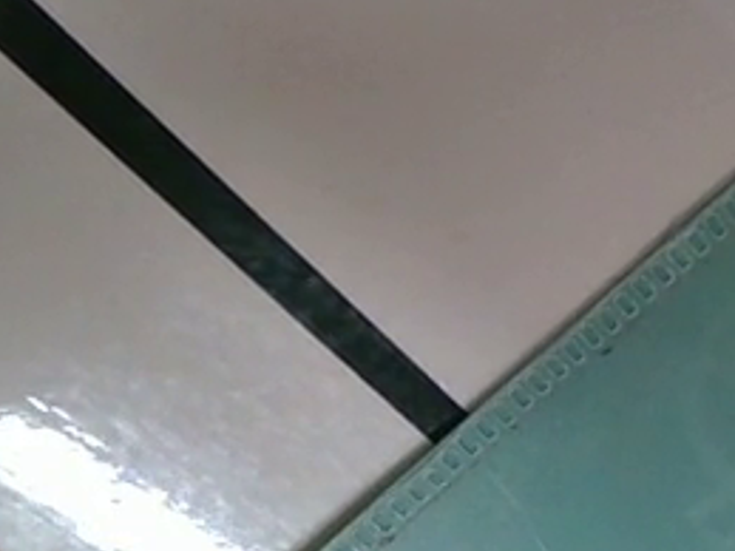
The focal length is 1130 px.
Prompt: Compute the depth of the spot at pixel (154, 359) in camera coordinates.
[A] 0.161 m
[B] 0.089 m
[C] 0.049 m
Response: B

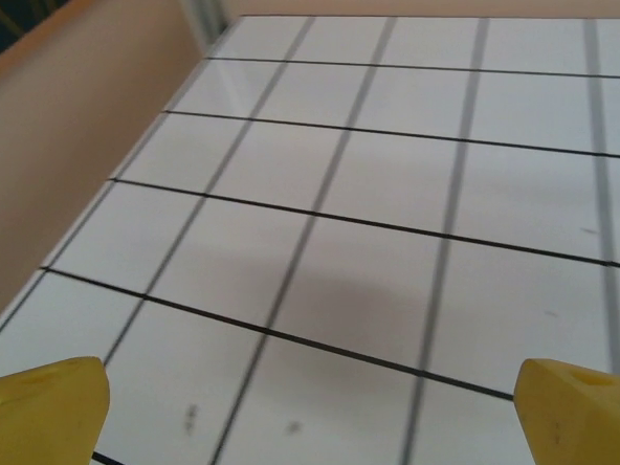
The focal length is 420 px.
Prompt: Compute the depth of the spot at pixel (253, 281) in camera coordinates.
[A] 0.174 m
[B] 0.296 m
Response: B

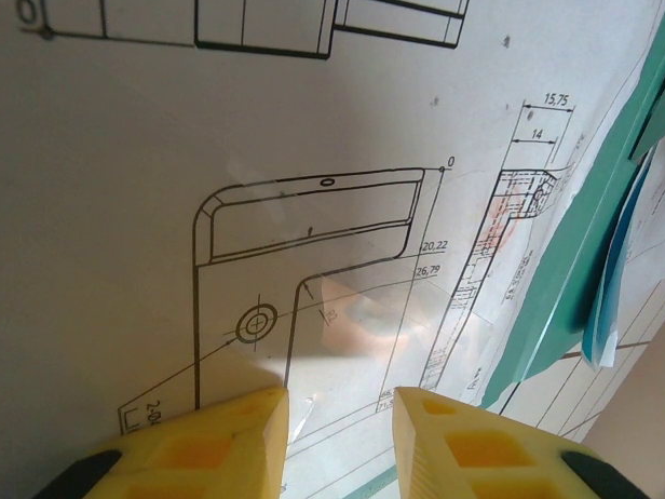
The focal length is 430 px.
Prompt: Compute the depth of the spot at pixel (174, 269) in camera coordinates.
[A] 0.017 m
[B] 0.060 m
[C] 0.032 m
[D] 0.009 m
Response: B

